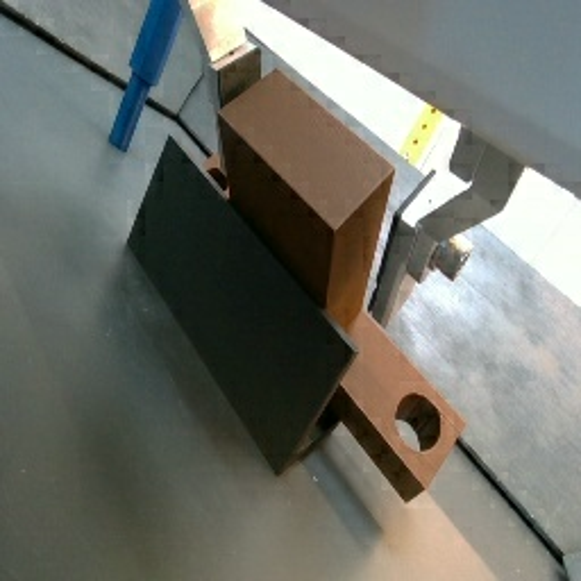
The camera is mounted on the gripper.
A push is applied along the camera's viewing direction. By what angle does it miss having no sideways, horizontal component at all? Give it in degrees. approximately 75 deg
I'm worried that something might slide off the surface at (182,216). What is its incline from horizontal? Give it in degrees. approximately 90 deg
